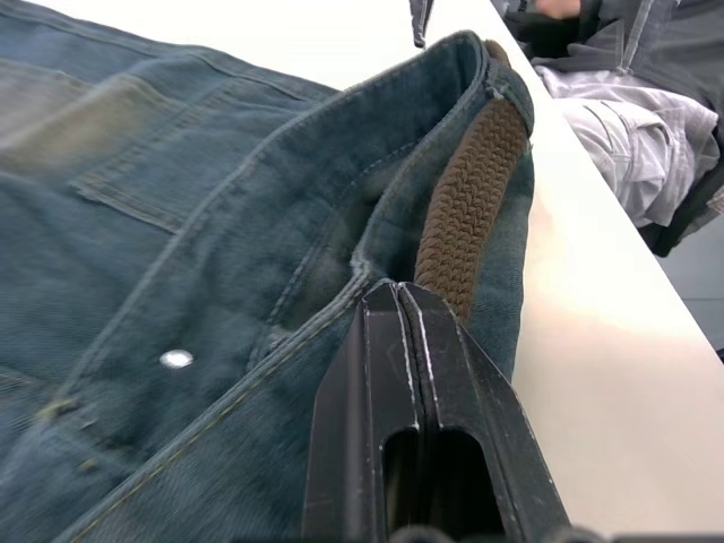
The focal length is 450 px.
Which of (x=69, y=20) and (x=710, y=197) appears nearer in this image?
(x=69, y=20)

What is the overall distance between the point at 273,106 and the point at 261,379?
0.735 feet

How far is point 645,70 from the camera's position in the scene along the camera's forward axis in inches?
33.36

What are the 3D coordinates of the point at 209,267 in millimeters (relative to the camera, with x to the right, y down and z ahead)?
(-47, -1, 139)

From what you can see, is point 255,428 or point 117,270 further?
point 117,270

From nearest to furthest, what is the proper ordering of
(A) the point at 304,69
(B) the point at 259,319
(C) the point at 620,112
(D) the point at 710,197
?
(B) the point at 259,319 → (A) the point at 304,69 → (C) the point at 620,112 → (D) the point at 710,197

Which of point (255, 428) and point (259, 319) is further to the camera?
point (259, 319)

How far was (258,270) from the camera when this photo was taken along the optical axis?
0.454 ft

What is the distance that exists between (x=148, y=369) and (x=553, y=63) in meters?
1.079

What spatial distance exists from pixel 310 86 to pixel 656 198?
686mm

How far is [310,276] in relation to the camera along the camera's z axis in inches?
5.42

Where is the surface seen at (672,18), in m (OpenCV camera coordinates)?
(0.619, -0.499, 0.873)

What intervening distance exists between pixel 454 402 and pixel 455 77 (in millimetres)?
148

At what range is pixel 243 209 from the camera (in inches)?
6.05

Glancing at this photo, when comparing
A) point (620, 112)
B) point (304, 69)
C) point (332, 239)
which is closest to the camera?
point (332, 239)

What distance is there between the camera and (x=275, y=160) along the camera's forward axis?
16.4 cm

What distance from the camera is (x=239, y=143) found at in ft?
0.771

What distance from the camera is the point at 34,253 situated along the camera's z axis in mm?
162

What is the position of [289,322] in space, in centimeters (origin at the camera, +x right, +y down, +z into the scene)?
(-2.0, 1.5, 12.5)

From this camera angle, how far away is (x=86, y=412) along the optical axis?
0.101m

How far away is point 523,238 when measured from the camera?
16.7 cm

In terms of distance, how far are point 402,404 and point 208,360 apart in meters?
0.070
